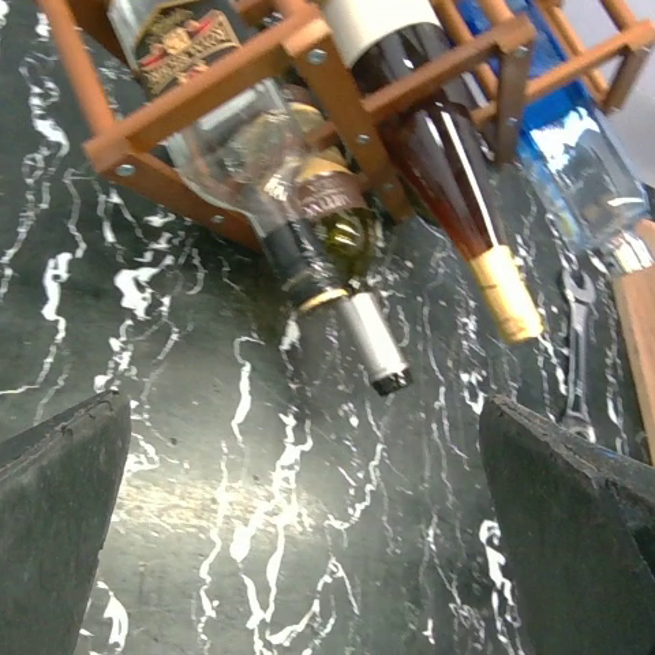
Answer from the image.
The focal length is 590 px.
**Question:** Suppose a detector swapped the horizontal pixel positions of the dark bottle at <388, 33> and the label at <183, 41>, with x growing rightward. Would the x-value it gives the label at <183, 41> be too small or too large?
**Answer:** too large

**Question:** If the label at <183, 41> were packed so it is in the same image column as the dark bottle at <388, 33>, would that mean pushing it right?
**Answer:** yes

